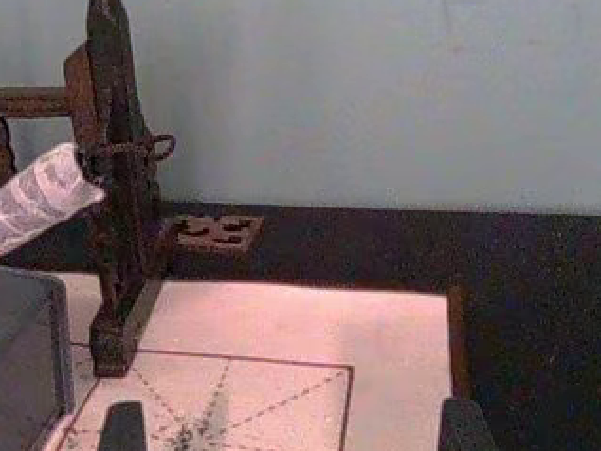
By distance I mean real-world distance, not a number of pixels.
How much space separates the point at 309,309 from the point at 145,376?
80 millimetres

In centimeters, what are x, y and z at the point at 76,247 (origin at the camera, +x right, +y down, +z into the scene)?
(-12.0, 1.2, 39.6)

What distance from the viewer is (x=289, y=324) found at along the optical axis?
13.08 inches

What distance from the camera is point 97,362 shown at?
30.4cm

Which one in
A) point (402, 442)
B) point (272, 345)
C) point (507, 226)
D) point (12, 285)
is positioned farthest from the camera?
point (507, 226)

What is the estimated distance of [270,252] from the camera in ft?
1.272

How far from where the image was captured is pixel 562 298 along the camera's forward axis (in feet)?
1.133

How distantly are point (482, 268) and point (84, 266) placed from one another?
0.200 m

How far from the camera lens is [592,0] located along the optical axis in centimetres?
36.6

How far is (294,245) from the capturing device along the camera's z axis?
1.296ft

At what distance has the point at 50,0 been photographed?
0.405 metres

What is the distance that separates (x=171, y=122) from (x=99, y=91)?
13.6 cm

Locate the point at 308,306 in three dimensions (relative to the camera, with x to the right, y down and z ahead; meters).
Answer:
(0.003, 0.036, 0.344)

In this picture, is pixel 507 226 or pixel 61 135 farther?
pixel 61 135

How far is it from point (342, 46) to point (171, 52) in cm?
9.5

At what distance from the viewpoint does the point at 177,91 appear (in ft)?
1.376

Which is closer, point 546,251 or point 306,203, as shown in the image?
point 546,251

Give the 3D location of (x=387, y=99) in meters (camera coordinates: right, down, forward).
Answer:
(0.047, -0.069, 0.405)

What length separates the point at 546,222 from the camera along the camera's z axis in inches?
16.03

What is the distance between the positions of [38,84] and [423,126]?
0.225 meters

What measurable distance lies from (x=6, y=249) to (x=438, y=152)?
28.7cm

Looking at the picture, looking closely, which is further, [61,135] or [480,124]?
[61,135]

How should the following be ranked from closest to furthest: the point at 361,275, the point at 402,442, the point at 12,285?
the point at 12,285
the point at 402,442
the point at 361,275
